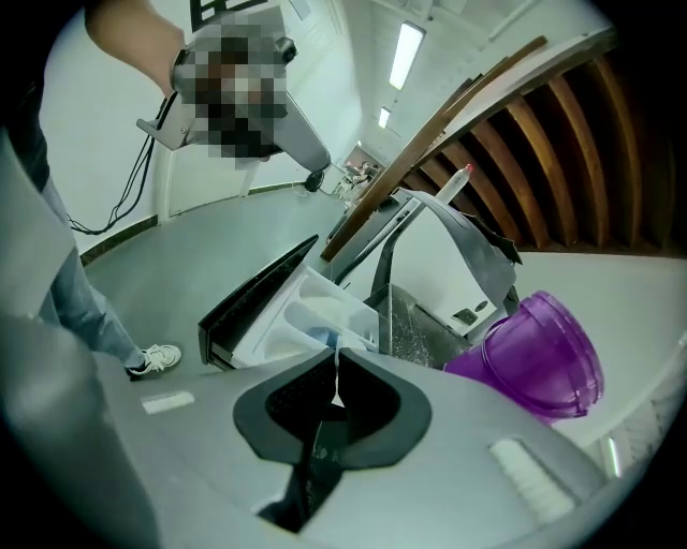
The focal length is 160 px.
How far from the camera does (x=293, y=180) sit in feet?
8.91

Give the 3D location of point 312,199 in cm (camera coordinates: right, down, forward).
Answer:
(-54.8, -136.3, 303.6)

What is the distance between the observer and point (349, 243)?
0.91 meters

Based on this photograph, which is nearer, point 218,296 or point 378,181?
point 218,296

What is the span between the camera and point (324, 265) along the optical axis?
171.8 cm

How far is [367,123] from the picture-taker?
318.5cm

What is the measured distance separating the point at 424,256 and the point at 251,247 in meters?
1.34

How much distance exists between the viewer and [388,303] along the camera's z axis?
0.23 m

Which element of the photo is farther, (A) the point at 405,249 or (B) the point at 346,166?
(B) the point at 346,166

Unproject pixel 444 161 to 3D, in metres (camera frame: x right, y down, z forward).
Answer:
(0.812, -0.840, 0.998)

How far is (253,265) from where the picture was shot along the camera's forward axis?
3.898 feet

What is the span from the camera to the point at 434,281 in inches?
16.79

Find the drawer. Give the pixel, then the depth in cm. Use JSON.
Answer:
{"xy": [305, 316], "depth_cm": 19.5}

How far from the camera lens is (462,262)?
0.38 meters

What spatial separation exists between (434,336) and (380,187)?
55.65 inches

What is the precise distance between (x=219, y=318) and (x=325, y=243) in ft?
6.67

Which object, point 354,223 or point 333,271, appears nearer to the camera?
point 333,271

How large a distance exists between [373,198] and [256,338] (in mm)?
1516
